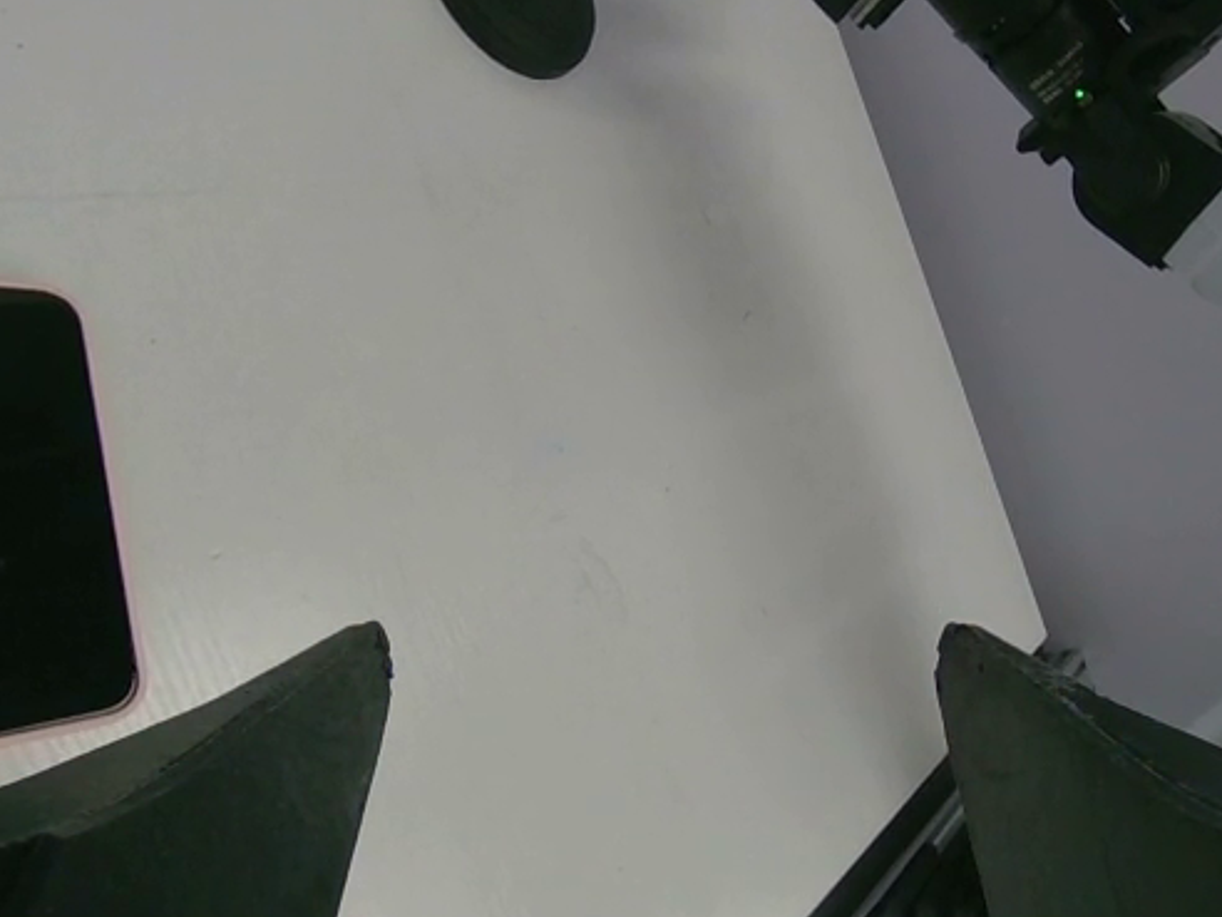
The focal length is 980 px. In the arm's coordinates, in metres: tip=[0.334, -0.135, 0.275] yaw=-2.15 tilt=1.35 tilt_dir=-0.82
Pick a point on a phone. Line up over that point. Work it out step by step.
Phone: at (1, 610)
Going straight down, the gripper lands at: (85, 771)
Gap right in the image ≈ -0.036 m
Gap up in the image ≈ 0.046 m
Image right, in the arm's axes = (cos(yaw), sin(yaw)) = (cos(-2.15), sin(-2.15)) = (-0.547, -0.837)
Image up, in the arm's axes = (-sin(yaw), cos(yaw)) = (0.837, -0.547)
Move = gap right × image right + gap up × image up = -0.036 × (-0.547, -0.837) + 0.046 × (0.837, -0.547) = (0.058, 0.005) m
Goal = tip + move = (0.334, -0.135) + (0.058, 0.005) = (0.392, -0.130) m
Length of the move = √(0.058² + 0.005²) = 0.058 m
Lined up already (within 0.02 m)? 0.058 ≥ 0.02, so no
